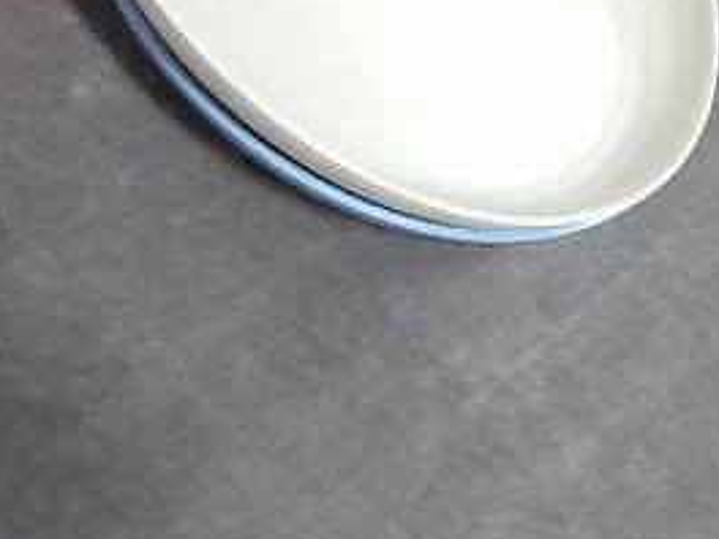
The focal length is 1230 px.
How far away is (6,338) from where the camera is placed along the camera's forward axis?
0.999ft

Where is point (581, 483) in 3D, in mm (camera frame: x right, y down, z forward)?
(63, 61, 347)

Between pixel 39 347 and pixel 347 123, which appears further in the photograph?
pixel 347 123

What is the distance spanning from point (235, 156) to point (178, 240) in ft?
0.101

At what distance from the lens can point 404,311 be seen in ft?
1.138

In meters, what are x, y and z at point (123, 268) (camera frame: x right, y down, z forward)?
(-0.058, 0.000, 0.322)

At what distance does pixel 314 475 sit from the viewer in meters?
0.319

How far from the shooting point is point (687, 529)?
0.354 meters

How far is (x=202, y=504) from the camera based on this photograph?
306 mm

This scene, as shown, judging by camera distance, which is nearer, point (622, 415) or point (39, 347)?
point (39, 347)

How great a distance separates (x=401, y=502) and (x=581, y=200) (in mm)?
107

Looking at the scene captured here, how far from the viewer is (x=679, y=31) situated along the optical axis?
403mm

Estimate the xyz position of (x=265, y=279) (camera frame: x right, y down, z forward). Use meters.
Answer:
(-0.024, 0.003, 0.335)

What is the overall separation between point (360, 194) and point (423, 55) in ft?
0.203

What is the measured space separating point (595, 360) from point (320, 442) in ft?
0.301

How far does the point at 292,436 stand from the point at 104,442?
0.152ft

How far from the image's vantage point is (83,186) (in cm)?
32.6

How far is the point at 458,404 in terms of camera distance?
0.342m

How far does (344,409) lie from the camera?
1.080 ft

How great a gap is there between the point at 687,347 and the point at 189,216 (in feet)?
0.515
